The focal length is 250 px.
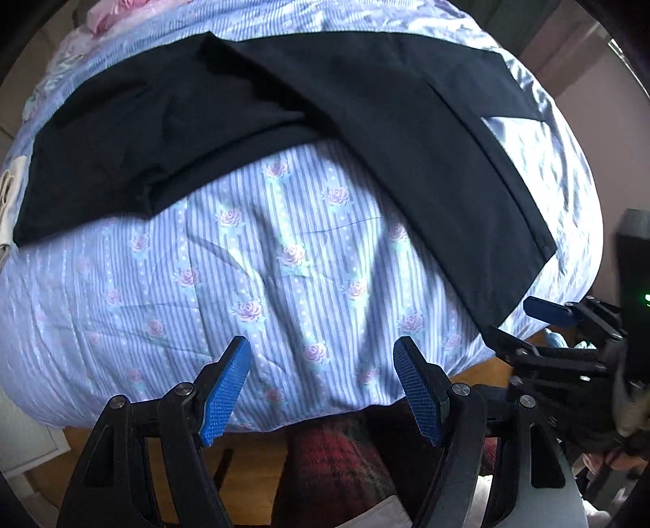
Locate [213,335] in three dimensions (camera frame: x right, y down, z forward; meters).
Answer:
(-0.100, 0.054, 0.210)

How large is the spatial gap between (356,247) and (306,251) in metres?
0.045

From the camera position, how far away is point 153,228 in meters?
0.209

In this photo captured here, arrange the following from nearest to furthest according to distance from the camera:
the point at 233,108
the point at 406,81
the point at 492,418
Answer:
the point at 492,418
the point at 233,108
the point at 406,81

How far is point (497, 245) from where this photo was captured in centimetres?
22.7

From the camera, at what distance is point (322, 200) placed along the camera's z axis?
0.223 metres

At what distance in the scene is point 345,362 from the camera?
0.222 metres

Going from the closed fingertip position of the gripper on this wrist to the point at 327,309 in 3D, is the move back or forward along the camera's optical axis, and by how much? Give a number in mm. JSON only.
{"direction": "forward", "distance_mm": 88}

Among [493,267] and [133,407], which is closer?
[133,407]

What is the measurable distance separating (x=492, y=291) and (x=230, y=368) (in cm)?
26.2

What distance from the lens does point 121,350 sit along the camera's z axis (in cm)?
19.9

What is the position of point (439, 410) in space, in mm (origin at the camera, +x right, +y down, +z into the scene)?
(37, 43, 65)

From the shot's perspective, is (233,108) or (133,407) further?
(233,108)

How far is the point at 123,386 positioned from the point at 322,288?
10.17 inches

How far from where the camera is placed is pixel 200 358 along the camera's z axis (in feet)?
0.685

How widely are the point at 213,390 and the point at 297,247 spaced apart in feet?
0.516

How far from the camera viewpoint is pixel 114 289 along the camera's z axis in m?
0.200

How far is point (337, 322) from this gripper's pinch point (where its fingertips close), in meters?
0.090

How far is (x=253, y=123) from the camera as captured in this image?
0.685 feet

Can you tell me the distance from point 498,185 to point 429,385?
0.904 feet

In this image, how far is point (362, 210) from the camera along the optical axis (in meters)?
0.223

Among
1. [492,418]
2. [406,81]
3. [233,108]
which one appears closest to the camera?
[492,418]

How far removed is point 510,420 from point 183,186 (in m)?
0.282

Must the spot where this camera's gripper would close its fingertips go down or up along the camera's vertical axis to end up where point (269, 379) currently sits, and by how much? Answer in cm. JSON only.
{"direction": "down", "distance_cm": 6.2}

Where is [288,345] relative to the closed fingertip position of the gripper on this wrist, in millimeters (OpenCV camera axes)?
(-30, 27, 86)

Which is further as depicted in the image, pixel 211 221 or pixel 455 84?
pixel 455 84

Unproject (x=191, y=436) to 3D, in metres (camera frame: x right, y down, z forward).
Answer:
(-0.037, 0.045, 0.053)
